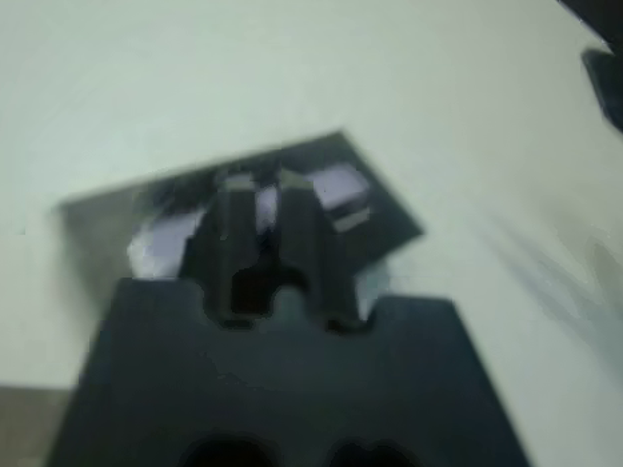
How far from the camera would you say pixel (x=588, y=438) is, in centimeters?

The camera sees pixel (x=588, y=438) at a depth of 16.4 centimeters.

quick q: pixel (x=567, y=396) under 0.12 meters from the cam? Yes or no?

No.

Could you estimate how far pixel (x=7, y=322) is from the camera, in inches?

From where the picture was taken, pixel (x=7, y=322) is about 3.7 inches away.

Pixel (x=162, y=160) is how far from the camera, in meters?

From the lens, pixel (x=162, y=160) is about 0.143 meters away.

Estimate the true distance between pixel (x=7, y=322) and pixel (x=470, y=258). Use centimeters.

The straight-line distance between pixel (x=7, y=322) and pixel (x=470, y=258) is 17.9 centimeters.

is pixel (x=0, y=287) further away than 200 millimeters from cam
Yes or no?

No.

